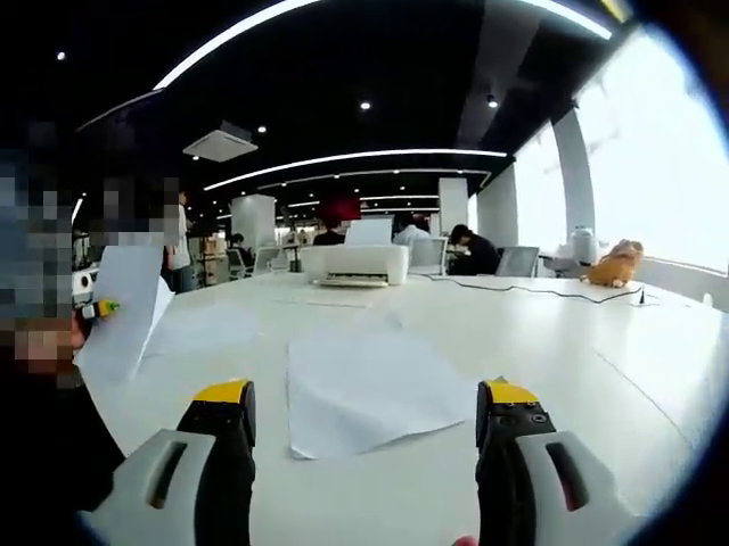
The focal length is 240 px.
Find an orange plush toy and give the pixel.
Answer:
(613,264)

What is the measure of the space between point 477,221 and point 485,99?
170.25 inches

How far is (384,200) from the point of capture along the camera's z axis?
17.680 feet

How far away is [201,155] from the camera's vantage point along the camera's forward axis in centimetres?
269.7

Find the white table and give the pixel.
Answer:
[592,341]

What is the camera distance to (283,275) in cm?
117.1

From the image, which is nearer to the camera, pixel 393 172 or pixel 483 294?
pixel 483 294

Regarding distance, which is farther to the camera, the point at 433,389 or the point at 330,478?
the point at 433,389

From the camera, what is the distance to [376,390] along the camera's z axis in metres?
0.240

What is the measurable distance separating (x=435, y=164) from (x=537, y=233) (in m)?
2.726

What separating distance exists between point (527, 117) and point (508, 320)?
361.6 centimetres

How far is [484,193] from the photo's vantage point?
5.440m

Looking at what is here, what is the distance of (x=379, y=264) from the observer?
0.892m

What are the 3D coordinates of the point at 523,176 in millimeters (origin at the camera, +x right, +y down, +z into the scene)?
(2737, -1731, 3227)

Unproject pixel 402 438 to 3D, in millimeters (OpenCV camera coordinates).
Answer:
(31, 135, 165)

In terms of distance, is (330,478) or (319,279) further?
(319,279)

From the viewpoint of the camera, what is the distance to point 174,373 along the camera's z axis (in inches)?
9.07

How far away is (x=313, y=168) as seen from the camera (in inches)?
189.99

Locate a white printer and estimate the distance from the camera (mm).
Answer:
(355, 264), 913 mm

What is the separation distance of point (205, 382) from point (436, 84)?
3306 mm
